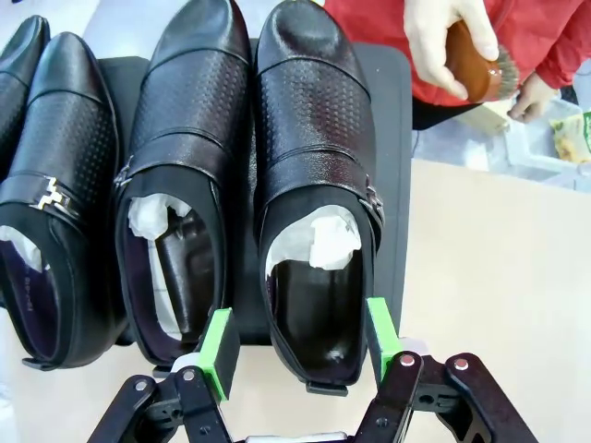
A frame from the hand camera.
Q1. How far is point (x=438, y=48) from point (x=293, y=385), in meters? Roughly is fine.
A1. My estimate is 0.36 m.

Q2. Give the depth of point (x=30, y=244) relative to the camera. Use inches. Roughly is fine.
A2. Depth: 8 in.

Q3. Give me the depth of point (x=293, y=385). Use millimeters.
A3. Maybe 325 mm.

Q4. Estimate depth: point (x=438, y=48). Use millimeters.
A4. Somewhere near 256 mm.

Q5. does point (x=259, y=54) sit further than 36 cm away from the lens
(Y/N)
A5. N.

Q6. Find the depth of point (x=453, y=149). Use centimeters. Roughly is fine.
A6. Estimated at 133 cm.

